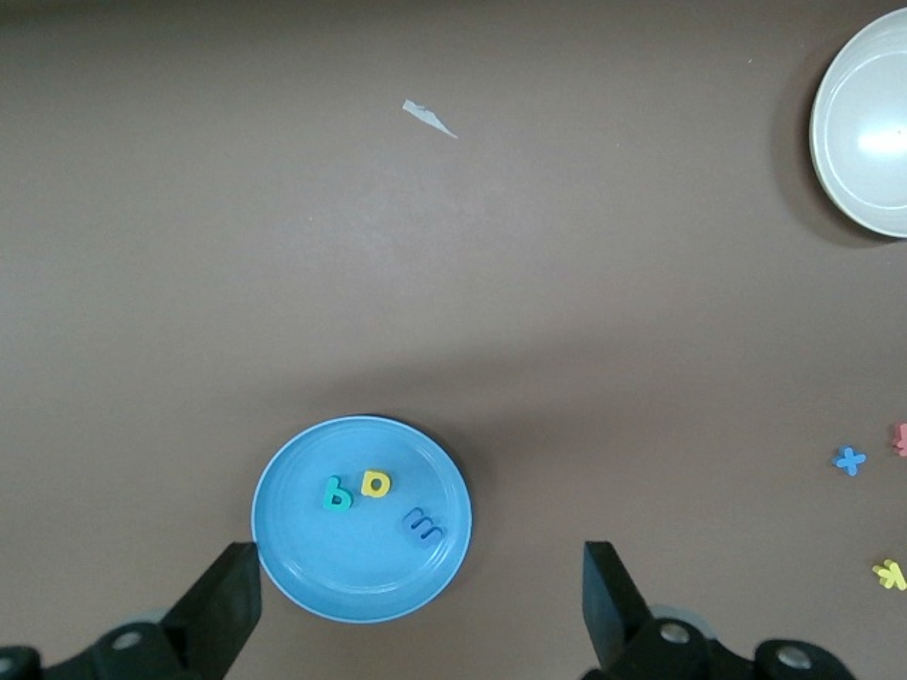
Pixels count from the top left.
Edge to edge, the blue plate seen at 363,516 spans 19.8 cm.
